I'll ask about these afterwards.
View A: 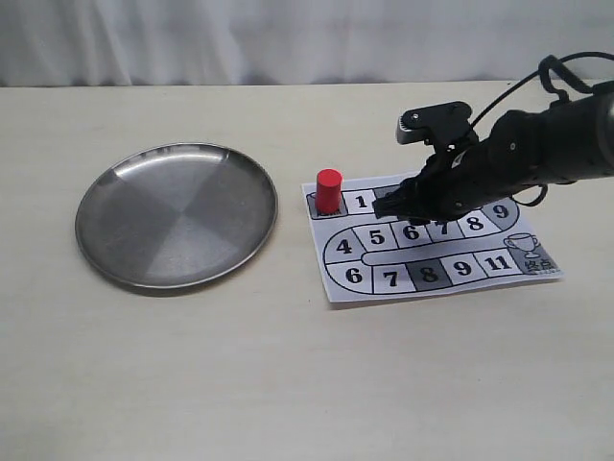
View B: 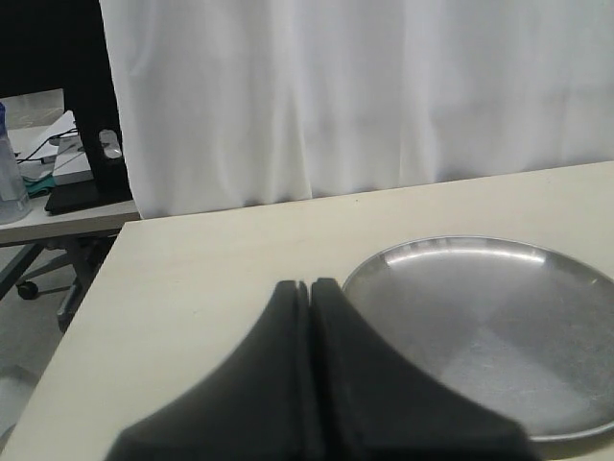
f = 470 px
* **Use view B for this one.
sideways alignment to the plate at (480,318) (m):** right 0.15
